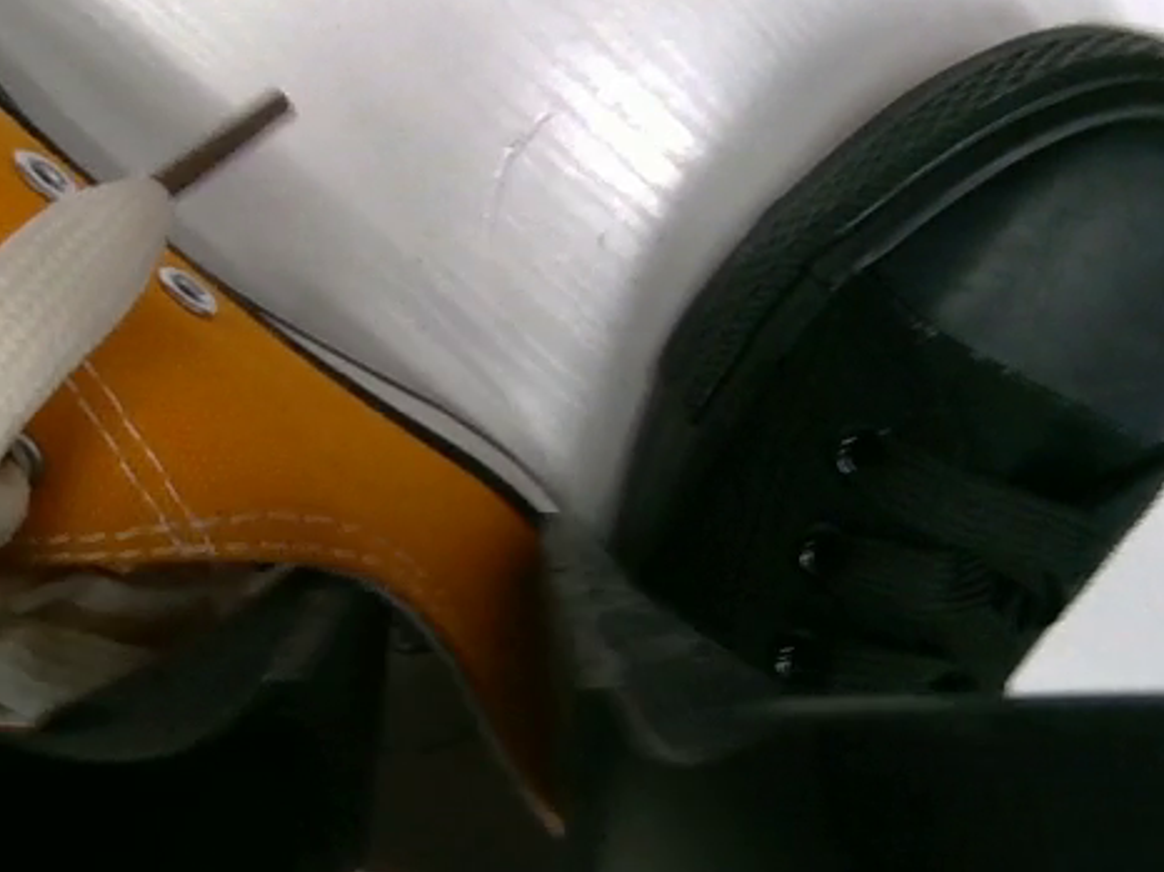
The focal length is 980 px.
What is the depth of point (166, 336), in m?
0.111
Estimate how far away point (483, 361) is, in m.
0.172
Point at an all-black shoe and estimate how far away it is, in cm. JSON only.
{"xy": [947, 373], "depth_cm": 13.6}
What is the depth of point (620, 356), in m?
0.176
